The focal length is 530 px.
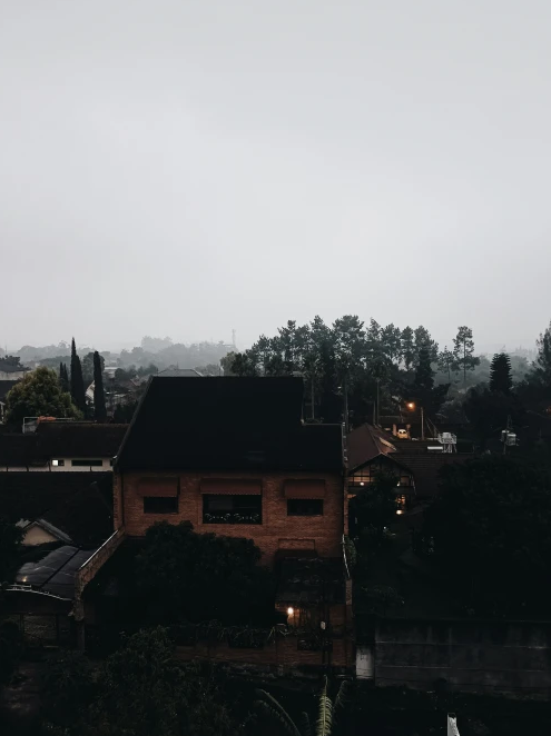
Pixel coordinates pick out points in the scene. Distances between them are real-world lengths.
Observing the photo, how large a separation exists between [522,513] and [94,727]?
1783 cm

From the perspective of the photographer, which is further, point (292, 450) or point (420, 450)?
point (420, 450)

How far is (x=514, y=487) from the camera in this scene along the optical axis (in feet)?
78.5

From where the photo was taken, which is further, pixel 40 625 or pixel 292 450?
pixel 292 450

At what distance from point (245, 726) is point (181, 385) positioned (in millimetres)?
17018

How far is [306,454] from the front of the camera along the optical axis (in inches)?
998

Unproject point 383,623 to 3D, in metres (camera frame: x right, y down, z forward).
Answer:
(3.86, 9.15, 18.98)

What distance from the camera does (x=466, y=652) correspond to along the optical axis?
18899mm

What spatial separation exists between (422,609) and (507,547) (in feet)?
16.5

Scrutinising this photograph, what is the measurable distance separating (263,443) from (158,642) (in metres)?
11.4

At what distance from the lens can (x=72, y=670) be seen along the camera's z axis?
16.8m

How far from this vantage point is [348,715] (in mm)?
18085

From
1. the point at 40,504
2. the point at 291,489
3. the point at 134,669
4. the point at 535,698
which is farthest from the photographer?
the point at 40,504

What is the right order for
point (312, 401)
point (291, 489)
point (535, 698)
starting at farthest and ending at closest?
point (312, 401) > point (291, 489) > point (535, 698)

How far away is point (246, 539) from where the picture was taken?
931 inches

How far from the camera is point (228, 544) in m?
22.5

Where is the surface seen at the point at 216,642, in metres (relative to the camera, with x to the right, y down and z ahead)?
(-2.18, 10.14, 19.60)

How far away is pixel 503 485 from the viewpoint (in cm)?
2401

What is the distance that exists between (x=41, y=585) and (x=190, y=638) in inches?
262

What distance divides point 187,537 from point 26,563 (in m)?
7.61

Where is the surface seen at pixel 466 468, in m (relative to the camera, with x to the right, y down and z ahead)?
(9.27, 4.90, 25.65)

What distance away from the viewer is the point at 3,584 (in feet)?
65.6

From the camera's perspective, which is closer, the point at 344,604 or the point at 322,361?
the point at 344,604
